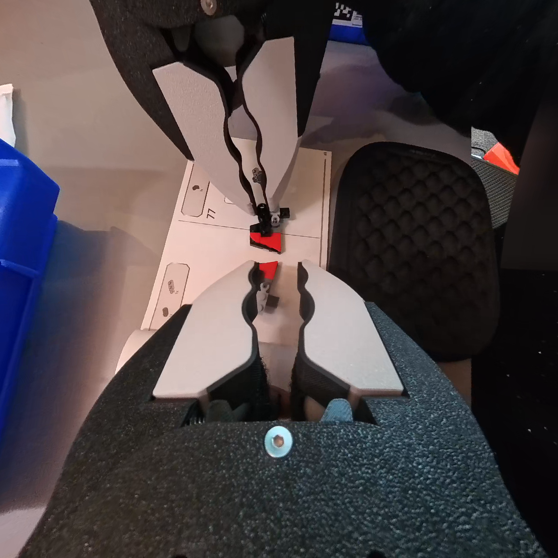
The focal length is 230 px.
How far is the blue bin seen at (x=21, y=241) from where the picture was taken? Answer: 0.133 m
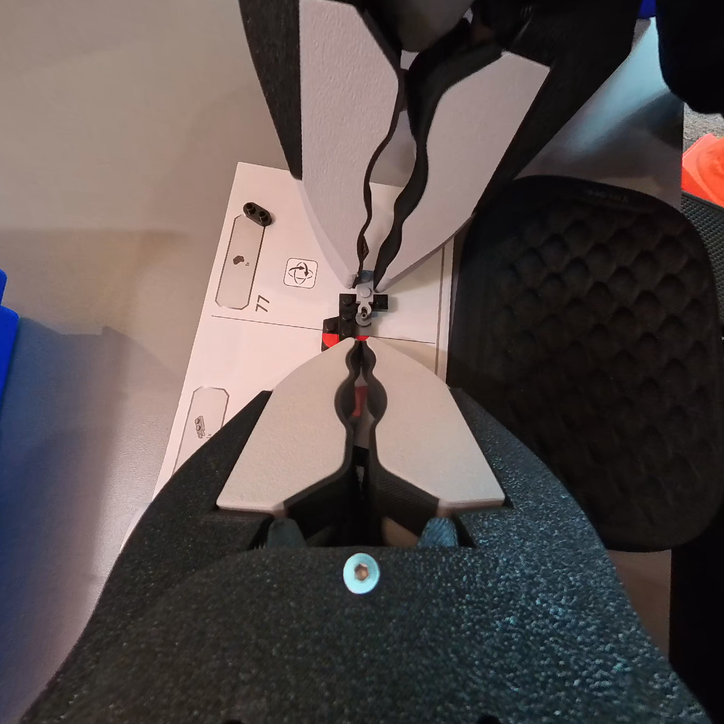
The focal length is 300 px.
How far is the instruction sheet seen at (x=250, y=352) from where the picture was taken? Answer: 0.152 m
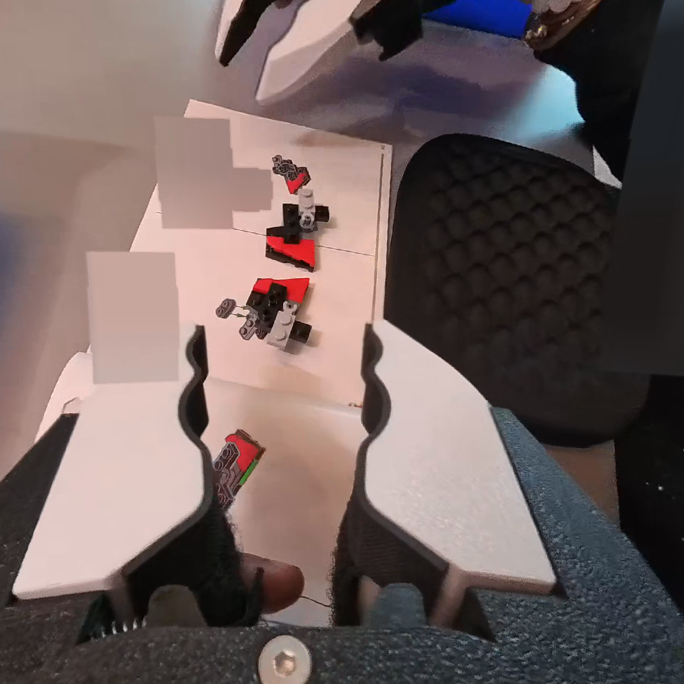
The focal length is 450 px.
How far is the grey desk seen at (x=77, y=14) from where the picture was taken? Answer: 0.282 m
